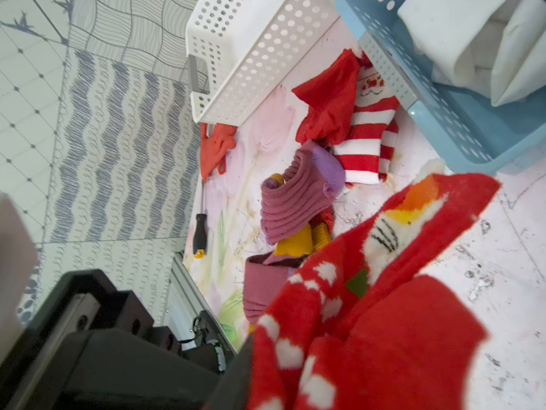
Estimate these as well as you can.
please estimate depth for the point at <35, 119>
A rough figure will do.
about 55 cm

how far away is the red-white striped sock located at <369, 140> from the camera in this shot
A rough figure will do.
about 27 cm

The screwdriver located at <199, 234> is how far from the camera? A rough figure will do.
about 63 cm

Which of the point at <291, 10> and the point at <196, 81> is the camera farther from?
the point at <196, 81>

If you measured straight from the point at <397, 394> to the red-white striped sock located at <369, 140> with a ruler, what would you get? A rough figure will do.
about 23 cm

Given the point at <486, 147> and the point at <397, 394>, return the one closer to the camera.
the point at <397, 394>

